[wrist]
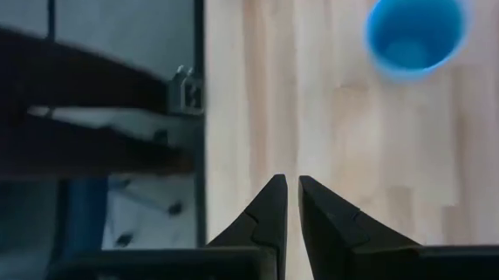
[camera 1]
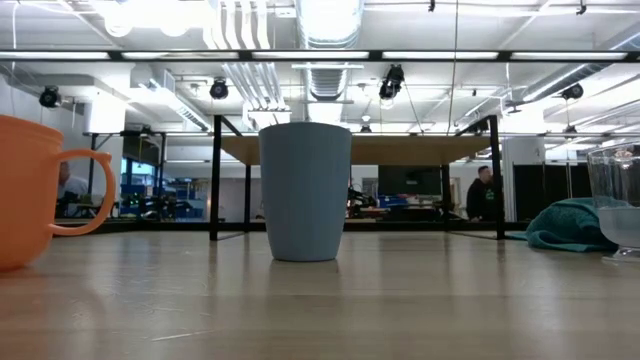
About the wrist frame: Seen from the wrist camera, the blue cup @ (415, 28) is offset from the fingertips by 14.6 cm to the right.
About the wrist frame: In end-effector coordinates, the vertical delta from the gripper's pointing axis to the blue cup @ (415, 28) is 6.1 cm up.
